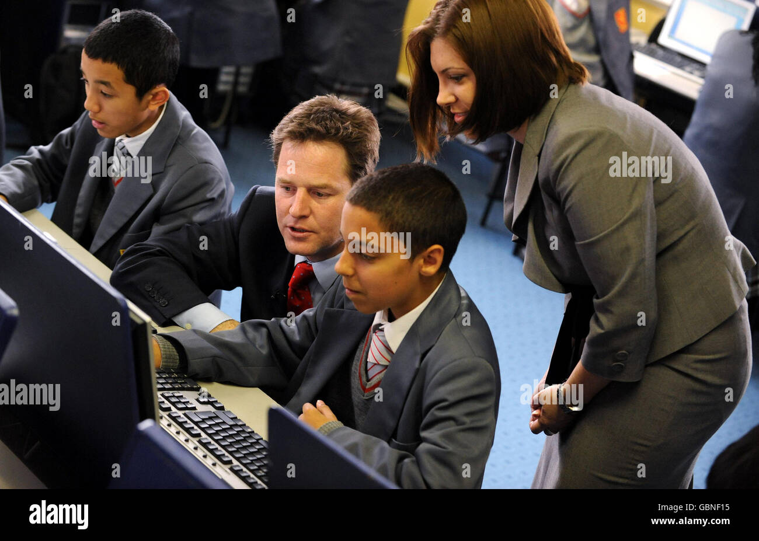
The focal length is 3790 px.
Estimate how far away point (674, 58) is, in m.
7.542
